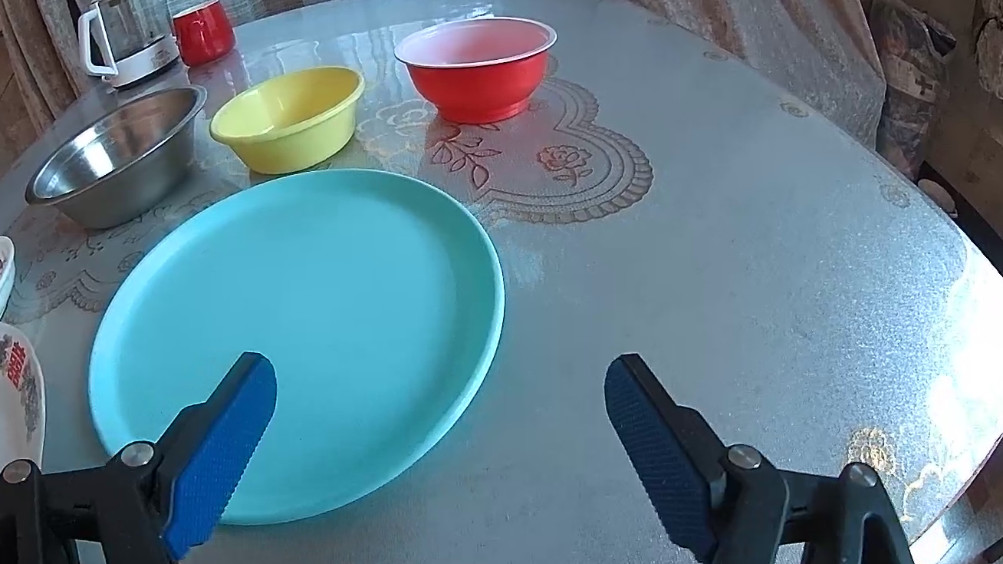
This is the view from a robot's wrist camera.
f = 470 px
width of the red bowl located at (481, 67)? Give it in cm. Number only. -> 9
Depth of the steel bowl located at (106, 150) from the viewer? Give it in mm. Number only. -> 352
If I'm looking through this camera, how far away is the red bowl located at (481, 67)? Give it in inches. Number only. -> 11
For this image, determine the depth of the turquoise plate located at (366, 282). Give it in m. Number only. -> 0.22
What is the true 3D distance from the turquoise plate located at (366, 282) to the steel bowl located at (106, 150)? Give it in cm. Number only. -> 32
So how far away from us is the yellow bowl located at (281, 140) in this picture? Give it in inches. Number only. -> 11
